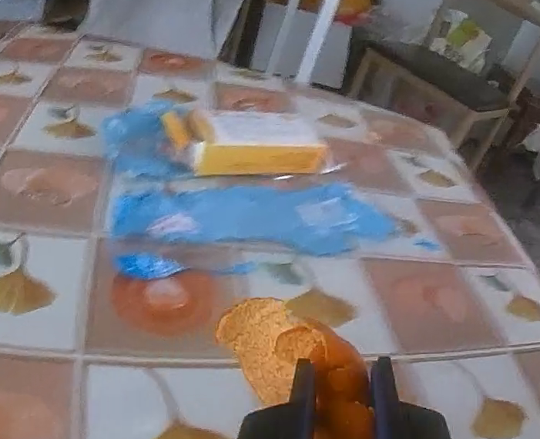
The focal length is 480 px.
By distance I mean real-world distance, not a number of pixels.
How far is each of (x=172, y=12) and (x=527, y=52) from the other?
145.4cm

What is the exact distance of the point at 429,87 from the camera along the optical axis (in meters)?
1.21

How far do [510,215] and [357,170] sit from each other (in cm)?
138.0

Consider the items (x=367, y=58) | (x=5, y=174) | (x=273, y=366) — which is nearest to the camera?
(x=273, y=366)

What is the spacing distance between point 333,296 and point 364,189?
163 millimetres

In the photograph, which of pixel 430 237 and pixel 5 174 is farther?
pixel 430 237

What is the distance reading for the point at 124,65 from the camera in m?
0.55

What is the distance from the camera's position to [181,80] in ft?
1.81

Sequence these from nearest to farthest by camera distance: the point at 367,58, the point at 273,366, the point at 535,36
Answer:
1. the point at 273,366
2. the point at 367,58
3. the point at 535,36

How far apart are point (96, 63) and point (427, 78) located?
0.97 m

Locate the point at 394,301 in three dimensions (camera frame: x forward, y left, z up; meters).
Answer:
(0.332, -0.090, -0.059)

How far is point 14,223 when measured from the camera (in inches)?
11.57

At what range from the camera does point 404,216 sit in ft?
1.42

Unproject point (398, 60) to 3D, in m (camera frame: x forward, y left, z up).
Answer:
(1.278, -0.357, 0.465)

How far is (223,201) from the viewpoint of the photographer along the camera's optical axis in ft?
1.22

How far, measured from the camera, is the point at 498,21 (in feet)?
5.98

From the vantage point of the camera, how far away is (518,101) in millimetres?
1421

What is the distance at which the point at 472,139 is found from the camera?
1.55 metres

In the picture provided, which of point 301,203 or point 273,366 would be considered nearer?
point 273,366

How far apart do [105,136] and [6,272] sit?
0.16 meters

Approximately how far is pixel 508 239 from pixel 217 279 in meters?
0.33

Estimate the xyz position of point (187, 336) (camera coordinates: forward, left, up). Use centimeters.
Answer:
(26.4, 4.9, -6.6)

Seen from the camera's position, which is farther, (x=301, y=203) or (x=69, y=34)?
(x=69, y=34)
